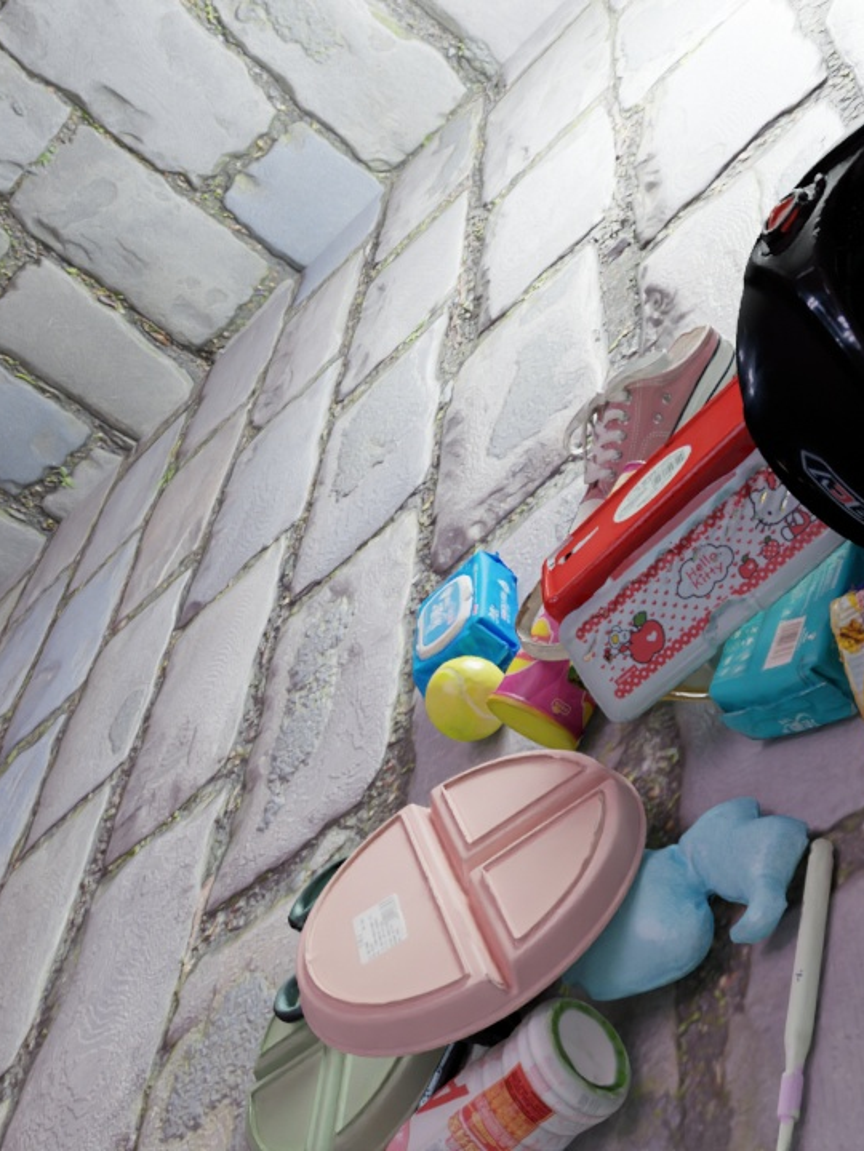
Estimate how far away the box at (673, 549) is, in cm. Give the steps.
Edges: (566, 656), (774, 473)
Physical span: about 17.0 cm
Span in pixels = sqrt((774 - 566)^2 + (656 - 473)^2) = 277 px
Focal length: about 1470 px
Depth = focal length * physical span / span in pixels = 1470 * 17.0 / 277 = 90.2 cm
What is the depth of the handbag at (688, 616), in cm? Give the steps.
Edges: (587, 690), (802, 505)
Physical span: about 19.1 cm
Span in pixels = sqrt((802 - 587)^2 + (690 - 505)^2) = 284 px
Depth = focal length * physical span / span in pixels = 1470 * 19.1 / 284 = 98.9 cm
